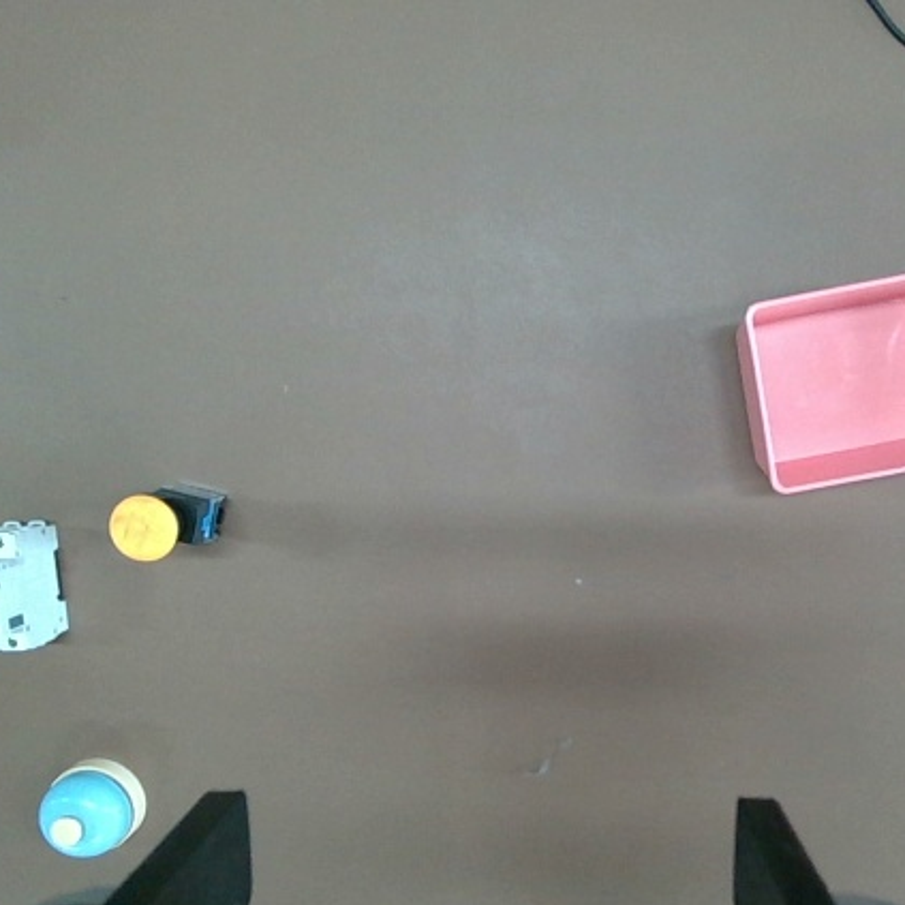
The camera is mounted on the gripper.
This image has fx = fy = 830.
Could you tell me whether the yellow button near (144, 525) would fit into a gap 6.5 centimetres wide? yes
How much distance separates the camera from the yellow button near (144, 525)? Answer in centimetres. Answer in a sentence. The camera is separated from the yellow button near (144, 525) by 47 centimetres.
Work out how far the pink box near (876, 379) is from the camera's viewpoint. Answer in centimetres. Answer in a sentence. The depth of the pink box near (876, 379) is 53 centimetres.
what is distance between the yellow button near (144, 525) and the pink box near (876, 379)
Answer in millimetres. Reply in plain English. Straight-line distance, the yellow button near (144, 525) to the pink box near (876, 379): 456 millimetres.
